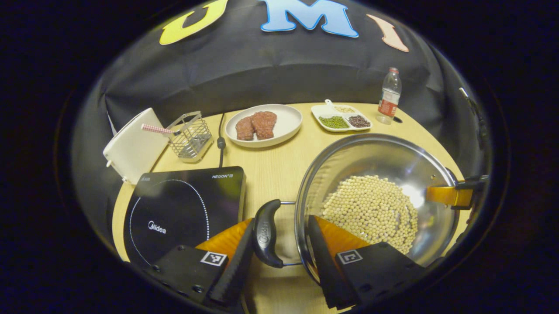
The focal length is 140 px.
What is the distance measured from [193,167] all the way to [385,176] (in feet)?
1.402

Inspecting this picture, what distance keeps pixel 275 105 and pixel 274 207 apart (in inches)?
15.30

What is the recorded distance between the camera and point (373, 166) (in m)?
0.207

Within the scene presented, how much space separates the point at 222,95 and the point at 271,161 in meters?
0.382

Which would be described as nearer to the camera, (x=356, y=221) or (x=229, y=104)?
(x=356, y=221)

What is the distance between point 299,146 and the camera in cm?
31.2

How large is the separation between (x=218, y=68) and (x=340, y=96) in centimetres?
48.3

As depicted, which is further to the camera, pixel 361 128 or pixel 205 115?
pixel 205 115

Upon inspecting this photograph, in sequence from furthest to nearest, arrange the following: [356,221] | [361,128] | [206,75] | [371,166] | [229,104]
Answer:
[229,104] → [206,75] → [361,128] → [371,166] → [356,221]

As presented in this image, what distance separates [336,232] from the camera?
0.103 m

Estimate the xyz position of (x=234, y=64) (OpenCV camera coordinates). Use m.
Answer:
(-0.158, -0.373, 0.353)

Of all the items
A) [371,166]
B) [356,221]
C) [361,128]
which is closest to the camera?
[356,221]

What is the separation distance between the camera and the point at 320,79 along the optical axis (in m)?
0.422

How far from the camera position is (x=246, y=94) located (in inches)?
18.01

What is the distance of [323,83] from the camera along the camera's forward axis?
0.435m

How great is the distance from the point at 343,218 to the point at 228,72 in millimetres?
561

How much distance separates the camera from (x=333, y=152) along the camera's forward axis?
0.177 meters

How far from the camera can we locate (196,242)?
124mm

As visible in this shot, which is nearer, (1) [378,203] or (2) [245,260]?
(2) [245,260]

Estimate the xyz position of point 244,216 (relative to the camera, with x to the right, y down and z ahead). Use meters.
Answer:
(-0.057, 0.102, 0.199)

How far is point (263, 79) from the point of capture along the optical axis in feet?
1.362

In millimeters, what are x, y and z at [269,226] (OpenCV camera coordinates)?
(-10, 72, 118)

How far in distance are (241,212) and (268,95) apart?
46.2cm
